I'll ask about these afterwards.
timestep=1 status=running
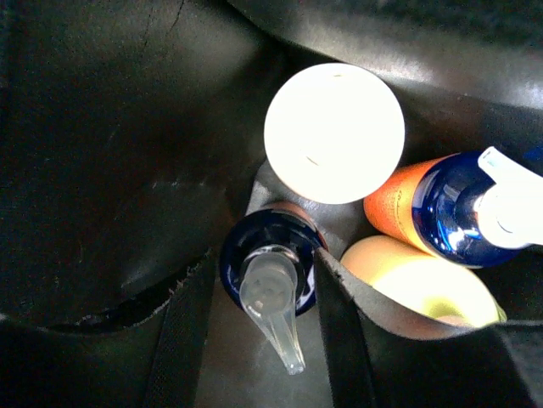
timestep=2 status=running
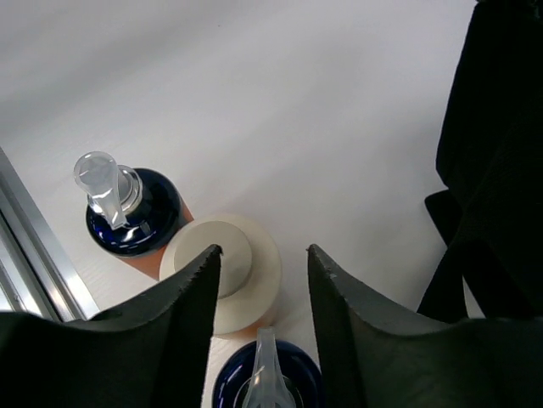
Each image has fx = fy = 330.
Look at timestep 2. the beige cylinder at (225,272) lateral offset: 2 cm left
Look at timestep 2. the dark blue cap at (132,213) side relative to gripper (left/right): Left
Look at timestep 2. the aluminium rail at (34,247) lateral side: Left
